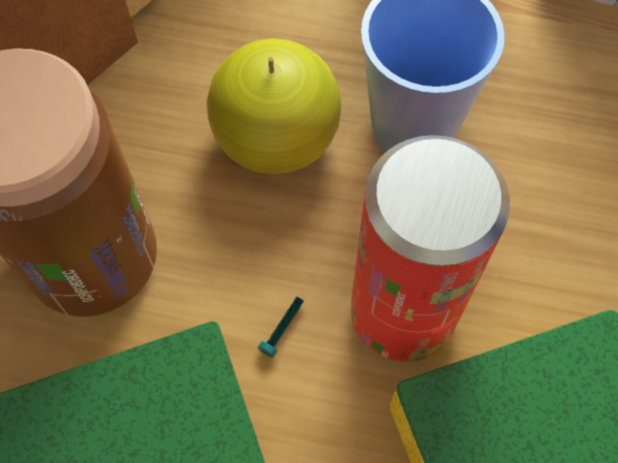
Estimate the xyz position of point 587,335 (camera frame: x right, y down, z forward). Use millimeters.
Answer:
(125, 47, 389)

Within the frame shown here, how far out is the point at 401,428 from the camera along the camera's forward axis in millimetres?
401

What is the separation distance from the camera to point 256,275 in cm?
44.4

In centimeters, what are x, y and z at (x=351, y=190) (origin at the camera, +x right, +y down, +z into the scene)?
(2.3, -2.2, 46.4)

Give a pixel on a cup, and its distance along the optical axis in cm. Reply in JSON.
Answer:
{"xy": [430, 59], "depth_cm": 46.2}

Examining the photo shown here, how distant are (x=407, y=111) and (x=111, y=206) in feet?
0.485

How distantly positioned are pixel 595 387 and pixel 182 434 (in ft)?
0.594

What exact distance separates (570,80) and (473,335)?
6.48 inches

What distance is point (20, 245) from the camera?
348 mm

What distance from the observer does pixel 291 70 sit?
0.420 m

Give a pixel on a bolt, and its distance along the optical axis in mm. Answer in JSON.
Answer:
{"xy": [280, 329], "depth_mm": 425}

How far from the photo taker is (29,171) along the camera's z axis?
1.024 ft

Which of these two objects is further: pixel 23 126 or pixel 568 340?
pixel 568 340

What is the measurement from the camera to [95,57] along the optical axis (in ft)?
1.577

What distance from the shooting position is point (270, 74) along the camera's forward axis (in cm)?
41.8

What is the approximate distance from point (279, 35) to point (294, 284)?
155 mm

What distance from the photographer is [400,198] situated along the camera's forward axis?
1.026 feet

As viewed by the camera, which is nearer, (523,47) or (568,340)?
(568,340)

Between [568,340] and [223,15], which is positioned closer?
[568,340]
